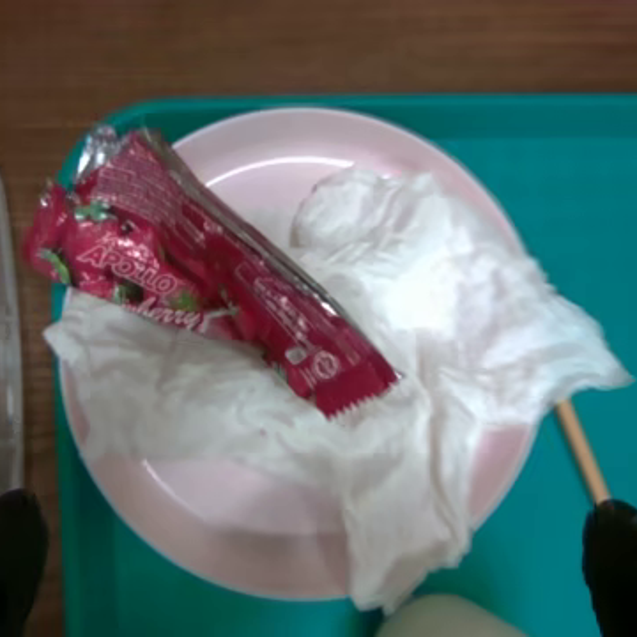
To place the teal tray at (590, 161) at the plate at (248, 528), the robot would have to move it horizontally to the left in the image.
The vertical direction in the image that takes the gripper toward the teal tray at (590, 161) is up.
